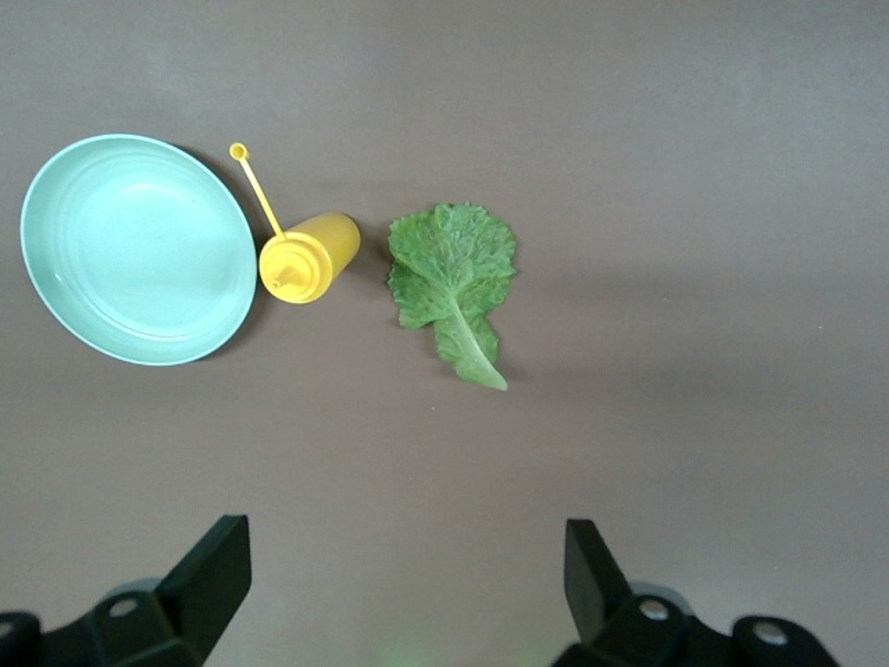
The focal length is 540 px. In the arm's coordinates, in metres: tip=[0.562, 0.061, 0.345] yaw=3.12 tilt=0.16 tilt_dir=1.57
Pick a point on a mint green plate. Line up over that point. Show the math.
Mint green plate: at (136, 242)
Spot straight below the gripper: (430, 301)
Error right in the picture ≈ -0.260 m
Error up in the picture ≈ 0.054 m
Picture right, in the arm's axes = (cos(yaw), sin(yaw)) = (cos(3.12), sin(3.12)) = (-1.000, 0.022)
Picture up, in the arm's axes = (-sin(yaw), cos(yaw)) = (-0.022, -1.000)
Move = error right * picture right + error up * picture up = -0.260 * (-1.000, 0.022) + 0.054 * (-0.022, -1.000) = (0.259, -0.060) m
New position = tip + move = (0.562, 0.061) + (0.259, -0.060) = (0.821, 0.001) m
Length of the move = sqrt(0.259^2 + (-0.060)^2) = 0.266 m
Lined up before the move (within 0.02 m)? 0.266 >= 0.02, so no
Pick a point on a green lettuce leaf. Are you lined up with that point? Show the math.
Green lettuce leaf: at (452, 250)
Spot straight below the gripper: (430, 301)
Error right in the picture ≈ 0.020 m
Error up in the picture ≈ 0.045 m
Picture right, in the arm's axes = (cos(yaw), sin(yaw)) = (cos(3.12), sin(3.12)) = (-1.000, 0.022)
Picture up, in the arm's axes = (-sin(yaw), cos(yaw)) = (-0.022, -1.000)
Move = error right * picture right + error up * picture up = 0.020 * (-1.000, 0.022) + 0.045 * (-0.022, -1.000) = (-0.021, -0.045) m
New position = tip + move = (0.562, 0.061) + (-0.021, -0.045) = (0.541, 0.016) m
Length of the move = sqrt((-0.021)^2 + (-0.045)^2) = 0.050 m
Lined up (within 0.02 m)? 0.050 >= 0.02, so no
